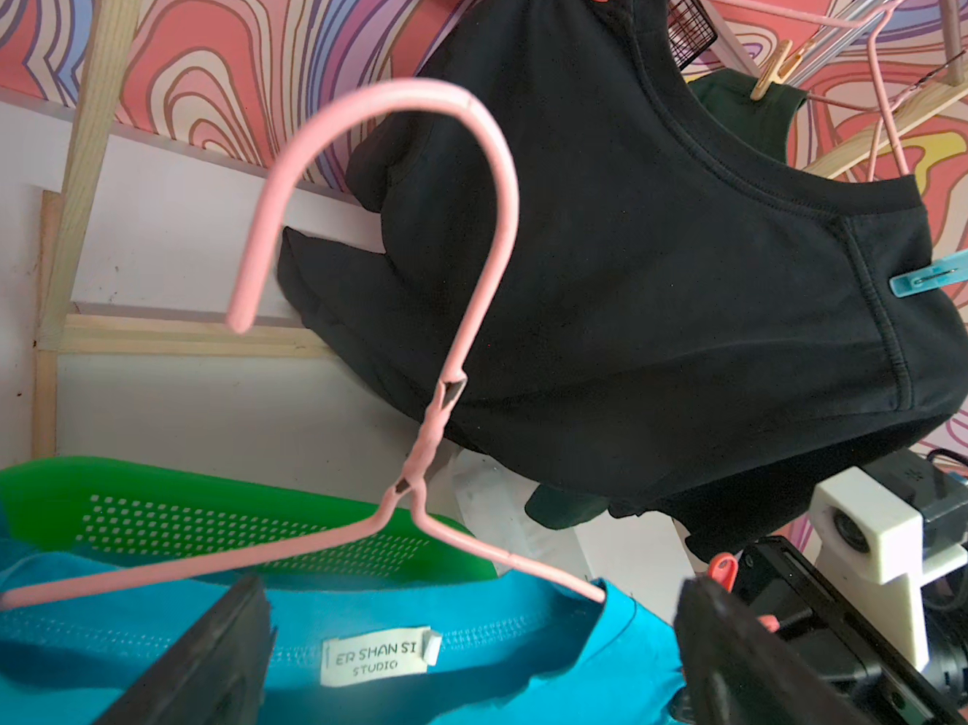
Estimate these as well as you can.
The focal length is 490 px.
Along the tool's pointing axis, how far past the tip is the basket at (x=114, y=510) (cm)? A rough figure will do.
Roughly 16 centimeters

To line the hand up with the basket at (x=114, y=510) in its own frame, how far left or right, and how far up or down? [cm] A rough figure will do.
Left 22 centimeters / down 14 centimeters

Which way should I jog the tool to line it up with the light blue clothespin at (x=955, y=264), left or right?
Right

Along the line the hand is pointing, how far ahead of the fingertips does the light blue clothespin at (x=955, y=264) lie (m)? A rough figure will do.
Roughly 0.21 meters

